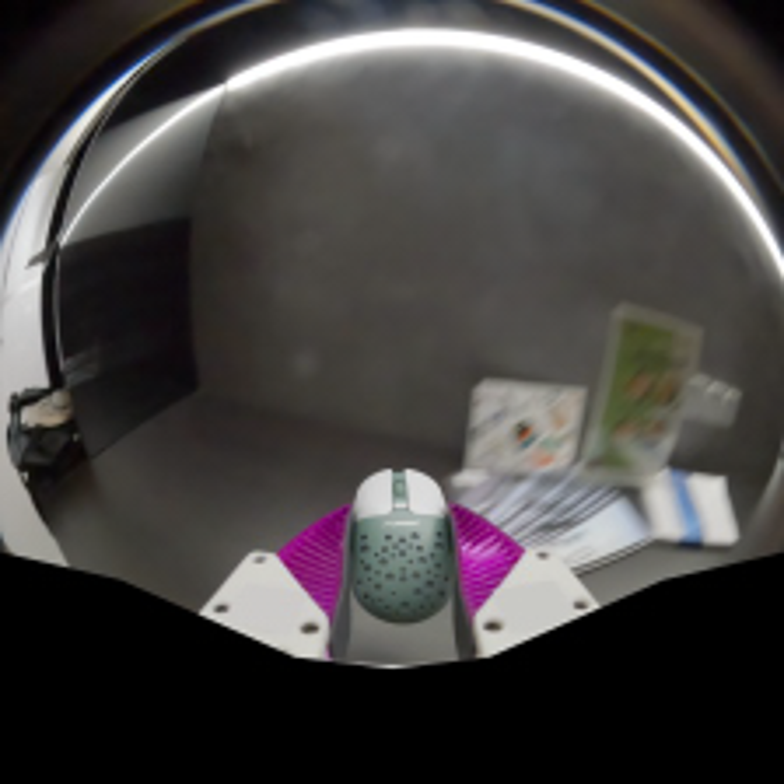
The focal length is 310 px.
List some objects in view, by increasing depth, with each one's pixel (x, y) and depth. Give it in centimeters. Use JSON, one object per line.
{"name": "brochure", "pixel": [582, 523], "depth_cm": 35.7}
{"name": "white patterned card", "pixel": [516, 428], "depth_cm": 49.3}

